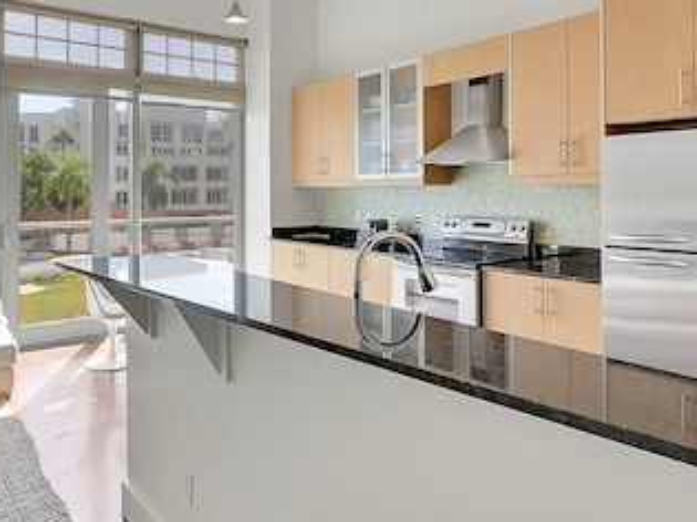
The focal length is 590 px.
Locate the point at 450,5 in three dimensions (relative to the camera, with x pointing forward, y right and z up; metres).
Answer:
(4.30, 0.75, 1.93)

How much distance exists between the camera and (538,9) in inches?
149

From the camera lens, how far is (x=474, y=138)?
155 inches

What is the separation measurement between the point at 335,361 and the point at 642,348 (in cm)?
198

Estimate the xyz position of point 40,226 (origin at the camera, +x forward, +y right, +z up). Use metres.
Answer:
(4.55, -2.50, 0.28)

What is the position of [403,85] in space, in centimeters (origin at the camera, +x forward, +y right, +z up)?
(441, 41, 135)

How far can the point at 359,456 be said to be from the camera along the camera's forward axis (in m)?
1.32

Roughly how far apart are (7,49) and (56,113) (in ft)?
1.97

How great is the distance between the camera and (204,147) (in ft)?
17.6

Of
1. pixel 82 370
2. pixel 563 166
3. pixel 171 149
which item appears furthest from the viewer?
pixel 171 149

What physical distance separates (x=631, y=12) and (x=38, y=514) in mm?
3391

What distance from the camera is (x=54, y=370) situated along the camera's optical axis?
419 cm

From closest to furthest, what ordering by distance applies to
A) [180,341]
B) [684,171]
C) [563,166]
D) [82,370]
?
[180,341]
[684,171]
[563,166]
[82,370]

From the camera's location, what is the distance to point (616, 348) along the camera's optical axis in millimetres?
2910

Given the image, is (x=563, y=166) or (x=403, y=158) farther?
(x=403, y=158)

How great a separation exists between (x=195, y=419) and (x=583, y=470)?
1318 millimetres

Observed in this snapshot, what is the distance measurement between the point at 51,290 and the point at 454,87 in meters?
3.58

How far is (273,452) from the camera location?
1582 mm

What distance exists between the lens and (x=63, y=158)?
459 cm

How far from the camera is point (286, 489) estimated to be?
5.04 feet

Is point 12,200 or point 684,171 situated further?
point 12,200

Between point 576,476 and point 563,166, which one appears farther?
point 563,166

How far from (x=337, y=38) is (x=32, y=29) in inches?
102
